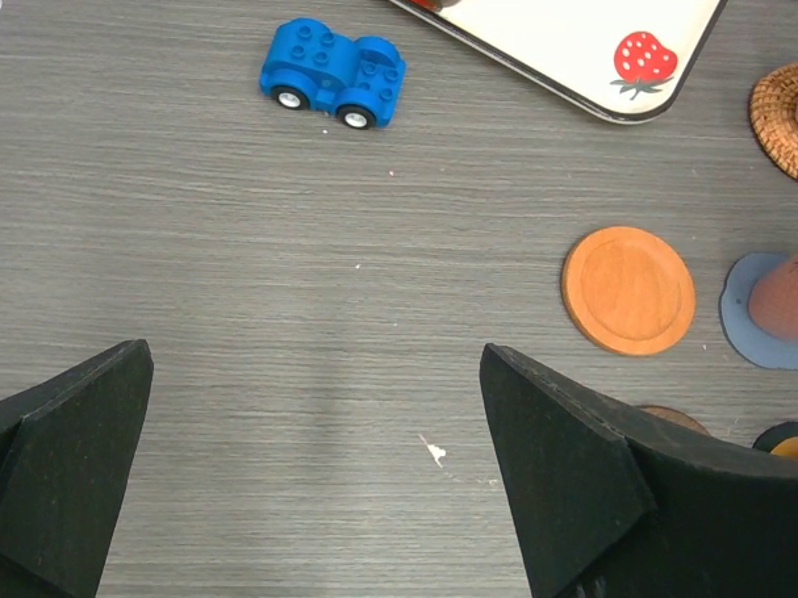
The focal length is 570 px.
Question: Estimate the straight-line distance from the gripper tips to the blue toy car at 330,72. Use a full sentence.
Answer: The blue toy car at 330,72 is located 27.5 cm from the end effector's fingertips.

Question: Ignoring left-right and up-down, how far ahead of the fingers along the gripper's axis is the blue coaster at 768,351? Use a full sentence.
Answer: To be level with the blue coaster at 768,351, the gripper must still advance 12.4 cm.

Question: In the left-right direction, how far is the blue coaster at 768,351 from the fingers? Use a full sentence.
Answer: Lining my fingers up with the blue coaster at 768,351 takes a sideways move of 30.1 cm right.

